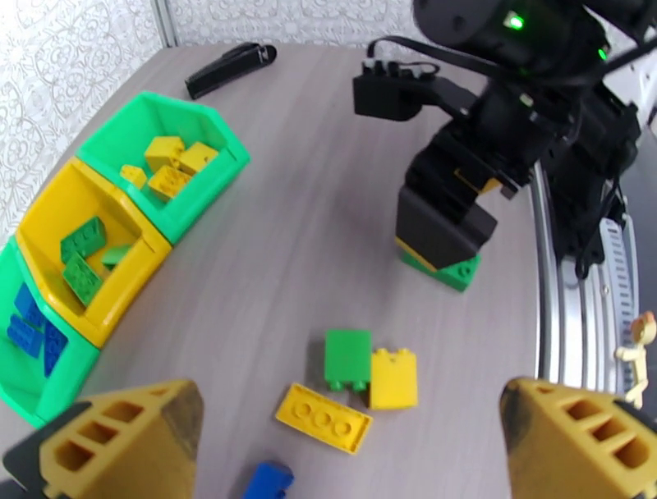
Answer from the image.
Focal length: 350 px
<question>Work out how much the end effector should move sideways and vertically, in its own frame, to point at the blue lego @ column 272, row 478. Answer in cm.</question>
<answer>left: 5.0cm, then down: 14.1cm</answer>
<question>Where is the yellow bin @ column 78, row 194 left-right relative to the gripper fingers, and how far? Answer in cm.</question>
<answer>left: 31.2cm</answer>
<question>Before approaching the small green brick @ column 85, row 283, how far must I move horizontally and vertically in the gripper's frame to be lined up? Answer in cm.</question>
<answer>left: 25.6cm, then down: 7.4cm</answer>
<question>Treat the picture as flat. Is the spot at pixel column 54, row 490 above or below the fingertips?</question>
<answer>below</answer>
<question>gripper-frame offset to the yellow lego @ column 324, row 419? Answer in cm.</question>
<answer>left: 1.6cm, then down: 13.7cm, then forward: 8.2cm</answer>
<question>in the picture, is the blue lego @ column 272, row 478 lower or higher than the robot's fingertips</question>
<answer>lower</answer>
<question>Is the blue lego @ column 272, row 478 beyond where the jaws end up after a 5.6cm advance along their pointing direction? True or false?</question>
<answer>false</answer>
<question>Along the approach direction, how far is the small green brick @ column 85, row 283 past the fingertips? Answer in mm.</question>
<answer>153mm</answer>
